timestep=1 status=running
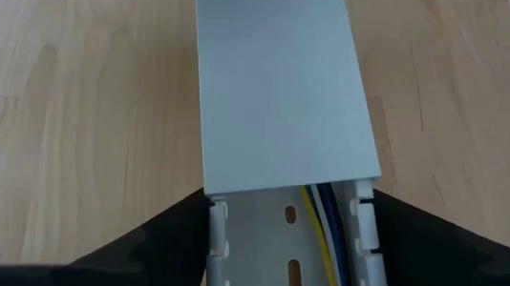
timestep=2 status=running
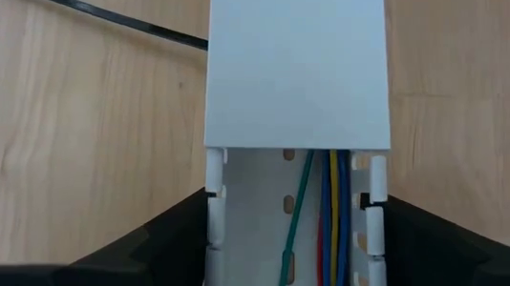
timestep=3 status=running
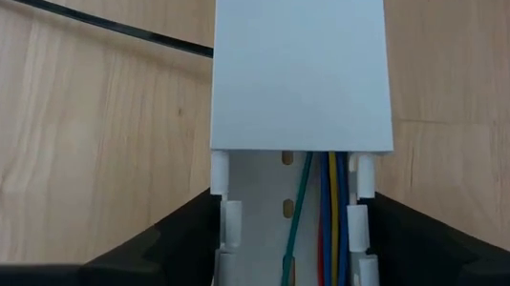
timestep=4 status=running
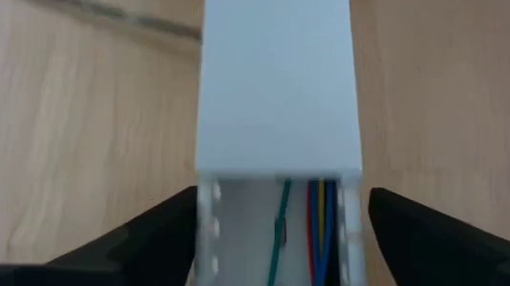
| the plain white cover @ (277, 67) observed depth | 9.3 cm |
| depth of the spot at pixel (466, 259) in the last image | 6.2 cm |
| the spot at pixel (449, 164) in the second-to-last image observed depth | 12.8 cm |
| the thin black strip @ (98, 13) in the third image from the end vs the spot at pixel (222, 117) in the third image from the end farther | The thin black strip @ (98, 13) in the third image from the end |
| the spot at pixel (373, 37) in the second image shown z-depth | 8.9 cm |
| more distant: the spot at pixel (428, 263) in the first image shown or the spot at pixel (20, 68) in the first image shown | The spot at pixel (20, 68) in the first image shown |
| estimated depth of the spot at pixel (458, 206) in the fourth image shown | 13.2 cm |
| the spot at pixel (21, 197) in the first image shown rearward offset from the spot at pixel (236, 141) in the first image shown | 5.6 cm |
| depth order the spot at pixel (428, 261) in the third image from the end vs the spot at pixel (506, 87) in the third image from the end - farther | The spot at pixel (506, 87) in the third image from the end |
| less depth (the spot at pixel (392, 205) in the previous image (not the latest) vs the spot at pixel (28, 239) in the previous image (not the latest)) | The spot at pixel (392, 205) in the previous image (not the latest) |
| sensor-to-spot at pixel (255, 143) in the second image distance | 8.6 cm |
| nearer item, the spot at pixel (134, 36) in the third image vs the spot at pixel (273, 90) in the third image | The spot at pixel (273, 90) in the third image |
